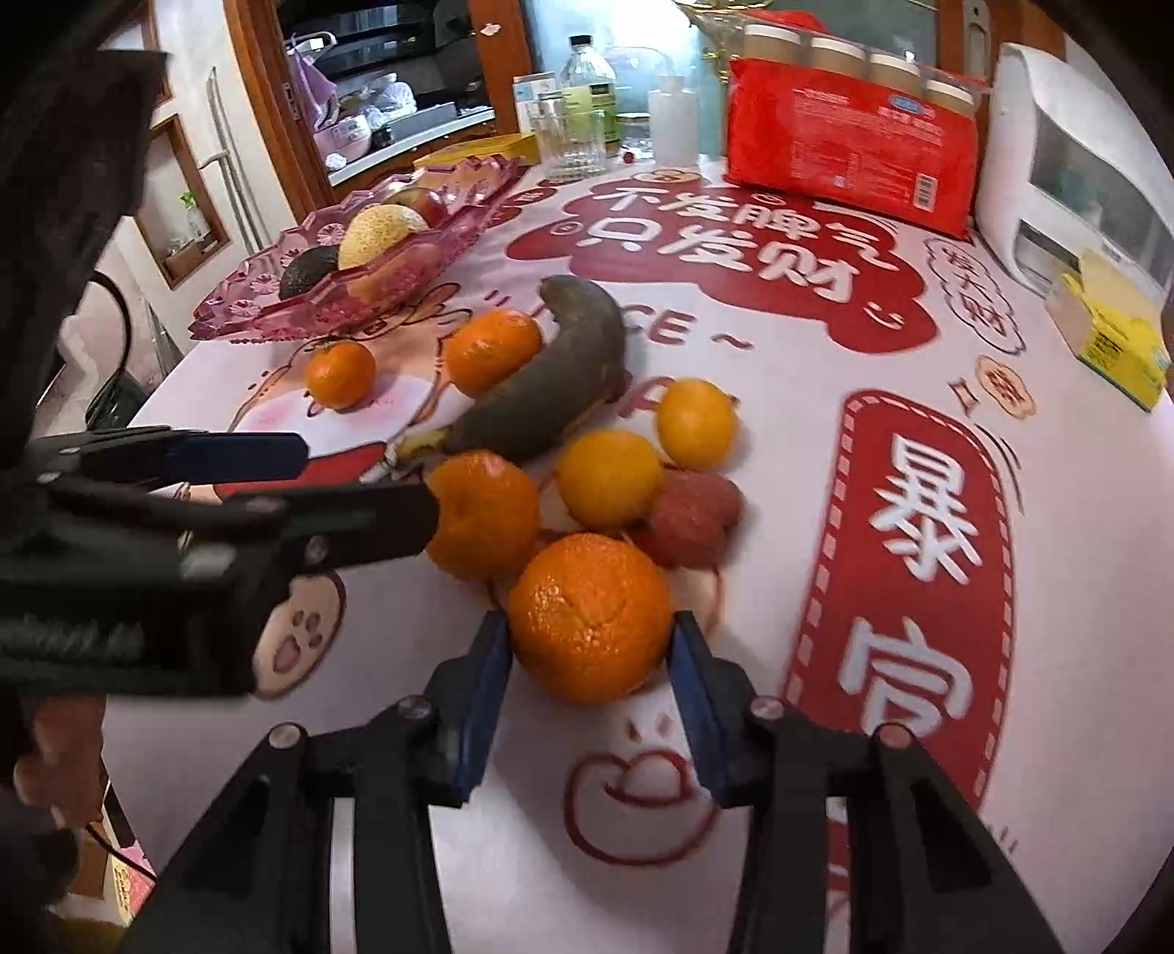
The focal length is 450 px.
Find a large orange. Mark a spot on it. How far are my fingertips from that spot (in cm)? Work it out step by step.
Where the fingertips would meet: at (592, 629), depth ≈ 12.9 cm
Large orange: at (591, 616), depth ≈ 10.2 cm
Ahead = object depth − fingertip depth = 10.2 − 12.9 = -2.7 cm
Right of the fingertips ≈ -0.1 cm
Down from the fingertips ≈ -1.1 cm
Total distance = √(ahead² + right² + down²) = √((-2.7)² + (-0.1)² + (-1.1)²) = 2.9 cm
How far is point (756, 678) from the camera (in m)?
0.12
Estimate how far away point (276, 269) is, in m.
0.29
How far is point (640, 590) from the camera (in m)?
0.11
